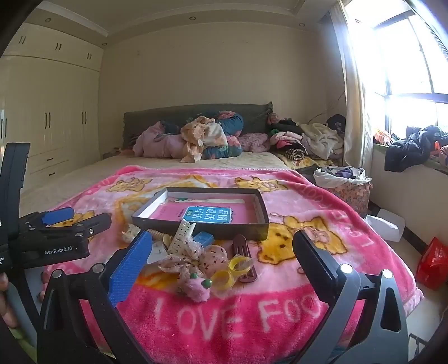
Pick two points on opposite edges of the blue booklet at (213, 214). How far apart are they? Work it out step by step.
Real span ≈ 12.5 cm
Edges: (184, 213), (231, 215)
Apparent span = √((231 - 184)² + (215 - 213)²) = 47 px
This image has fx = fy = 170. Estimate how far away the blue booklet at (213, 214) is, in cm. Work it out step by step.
Distance from the camera = focal length × real span / apparent span = 170 × 12.5 / 47 = 45.2 cm
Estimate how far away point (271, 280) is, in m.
0.232
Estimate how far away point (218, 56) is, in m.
2.066
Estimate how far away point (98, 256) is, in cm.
26.0
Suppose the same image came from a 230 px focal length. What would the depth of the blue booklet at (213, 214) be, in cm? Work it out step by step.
Distance from the camera = focal length × real span / apparent span = 230 × 12.5 / 47 = 61.2 cm
